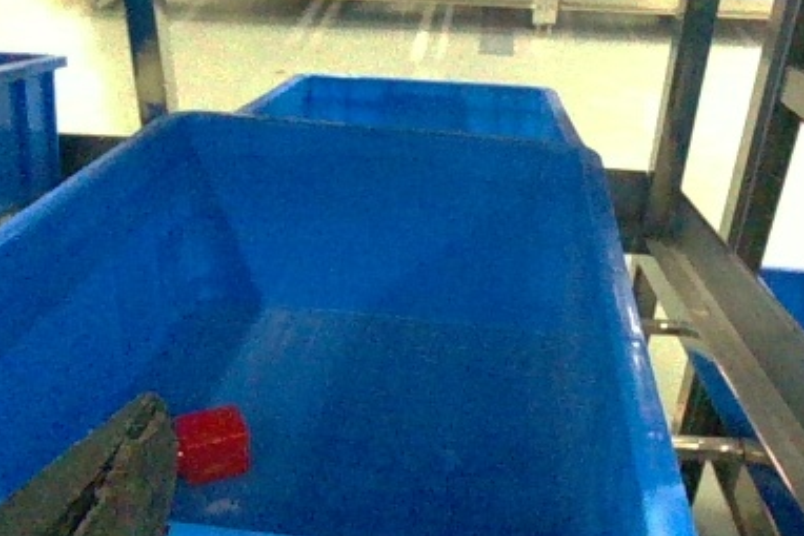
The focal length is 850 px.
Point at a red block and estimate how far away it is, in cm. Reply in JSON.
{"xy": [211, 440], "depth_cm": 49.9}
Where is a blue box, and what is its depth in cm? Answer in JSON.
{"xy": [455, 524], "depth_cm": 49.6}
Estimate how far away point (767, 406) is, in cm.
68.7
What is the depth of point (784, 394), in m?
0.69
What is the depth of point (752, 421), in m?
0.67
